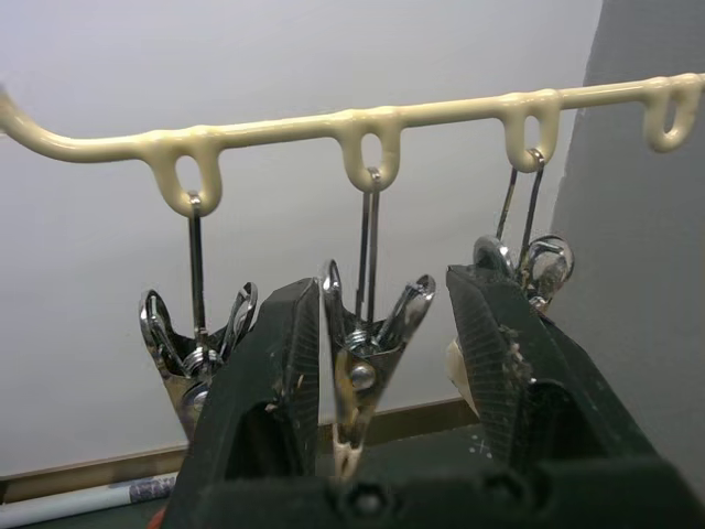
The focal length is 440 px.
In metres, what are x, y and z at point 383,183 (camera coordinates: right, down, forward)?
(0.008, -0.024, 0.140)

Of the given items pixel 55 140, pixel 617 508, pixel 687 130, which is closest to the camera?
pixel 617 508

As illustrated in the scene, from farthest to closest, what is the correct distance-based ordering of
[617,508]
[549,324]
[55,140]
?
1. [55,140]
2. [549,324]
3. [617,508]

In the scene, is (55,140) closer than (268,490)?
No

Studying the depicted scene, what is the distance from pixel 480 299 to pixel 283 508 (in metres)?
0.051

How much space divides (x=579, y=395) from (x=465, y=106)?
0.089 m

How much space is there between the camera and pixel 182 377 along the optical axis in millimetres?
120

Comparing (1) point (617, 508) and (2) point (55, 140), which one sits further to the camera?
(2) point (55, 140)

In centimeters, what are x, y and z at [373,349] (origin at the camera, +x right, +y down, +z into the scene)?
(0.4, 2.4, 11.4)

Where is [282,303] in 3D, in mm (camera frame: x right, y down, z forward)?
(-16, 9, 90)

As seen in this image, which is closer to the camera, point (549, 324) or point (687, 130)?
point (549, 324)

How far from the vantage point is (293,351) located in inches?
2.94

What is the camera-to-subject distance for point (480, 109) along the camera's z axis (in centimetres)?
12.7

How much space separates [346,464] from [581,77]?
874mm

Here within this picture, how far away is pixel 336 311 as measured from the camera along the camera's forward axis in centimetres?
11.3

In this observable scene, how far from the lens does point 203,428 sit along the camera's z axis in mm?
65

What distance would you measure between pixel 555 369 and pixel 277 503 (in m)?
0.044

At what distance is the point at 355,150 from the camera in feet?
0.415

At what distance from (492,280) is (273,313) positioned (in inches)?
1.79

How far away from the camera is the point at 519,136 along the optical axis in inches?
5.47

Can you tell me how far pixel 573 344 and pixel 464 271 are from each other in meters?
0.038

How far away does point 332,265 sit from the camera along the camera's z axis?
13.5cm

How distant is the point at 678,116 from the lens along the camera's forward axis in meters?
0.149
